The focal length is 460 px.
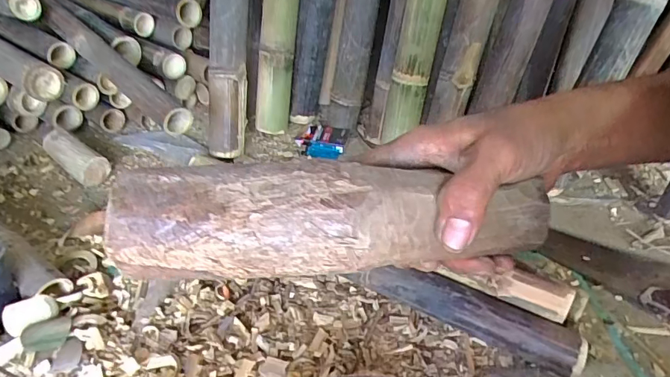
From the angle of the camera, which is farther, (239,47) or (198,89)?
(198,89)

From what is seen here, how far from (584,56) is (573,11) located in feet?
0.537

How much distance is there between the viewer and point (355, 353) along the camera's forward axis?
60.1 centimetres

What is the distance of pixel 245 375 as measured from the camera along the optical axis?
0.563 metres

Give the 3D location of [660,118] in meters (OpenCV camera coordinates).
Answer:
(0.221, -0.047, 0.313)

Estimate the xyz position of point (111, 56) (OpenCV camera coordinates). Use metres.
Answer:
(-0.392, -0.232, 0.810)

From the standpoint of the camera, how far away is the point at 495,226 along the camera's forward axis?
272mm

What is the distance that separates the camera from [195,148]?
0.908 m

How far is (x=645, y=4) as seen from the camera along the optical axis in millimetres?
667

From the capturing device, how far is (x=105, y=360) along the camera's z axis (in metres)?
0.572

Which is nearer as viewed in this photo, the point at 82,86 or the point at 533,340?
the point at 533,340

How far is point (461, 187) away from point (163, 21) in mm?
904

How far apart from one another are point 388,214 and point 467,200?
0.141ft

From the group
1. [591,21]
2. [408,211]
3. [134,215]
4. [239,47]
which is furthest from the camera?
[591,21]

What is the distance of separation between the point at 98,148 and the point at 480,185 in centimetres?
88.2

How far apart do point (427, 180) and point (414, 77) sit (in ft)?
1.916

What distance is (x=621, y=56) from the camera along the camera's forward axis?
705 millimetres

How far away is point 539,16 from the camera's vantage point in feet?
2.406

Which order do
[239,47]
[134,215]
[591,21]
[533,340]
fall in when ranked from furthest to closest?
[591,21]
[239,47]
[533,340]
[134,215]

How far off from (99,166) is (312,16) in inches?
19.40

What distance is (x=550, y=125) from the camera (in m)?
0.277

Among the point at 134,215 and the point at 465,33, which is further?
the point at 465,33

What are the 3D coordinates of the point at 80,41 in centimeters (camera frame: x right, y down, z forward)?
(-46.4, -26.8, 84.1)
